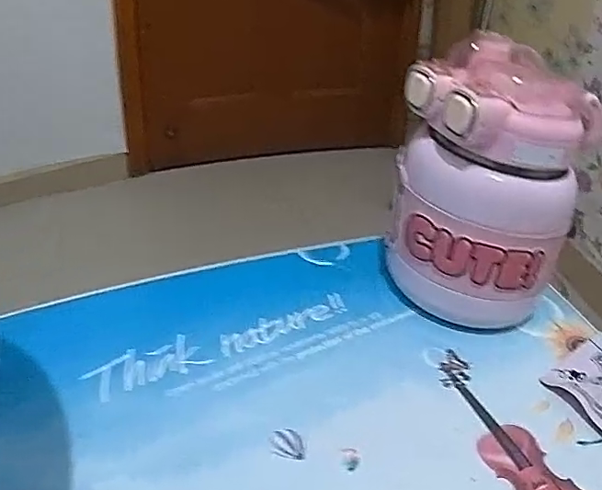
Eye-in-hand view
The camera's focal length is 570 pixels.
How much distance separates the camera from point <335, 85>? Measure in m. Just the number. 1.705
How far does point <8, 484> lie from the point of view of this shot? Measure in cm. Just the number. 21.1
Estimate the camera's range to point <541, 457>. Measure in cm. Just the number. 24.4
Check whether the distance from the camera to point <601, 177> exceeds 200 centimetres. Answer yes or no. No.
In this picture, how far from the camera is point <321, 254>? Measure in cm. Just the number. 37.8
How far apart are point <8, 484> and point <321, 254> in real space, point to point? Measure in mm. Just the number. 241
